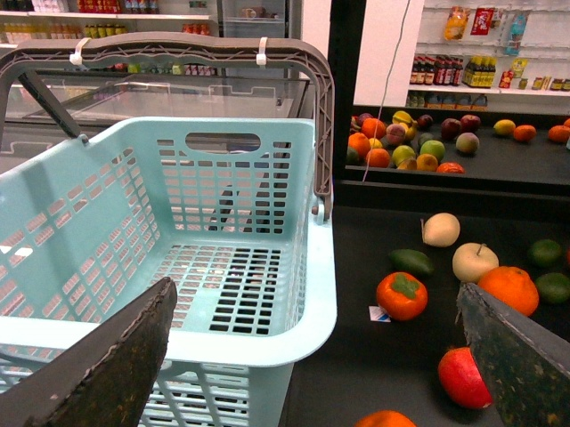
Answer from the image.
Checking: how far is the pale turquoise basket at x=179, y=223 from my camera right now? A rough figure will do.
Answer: roughly 555 mm
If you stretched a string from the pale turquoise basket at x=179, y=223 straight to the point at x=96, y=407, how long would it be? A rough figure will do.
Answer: roughly 506 mm
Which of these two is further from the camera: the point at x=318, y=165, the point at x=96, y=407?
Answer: the point at x=318, y=165
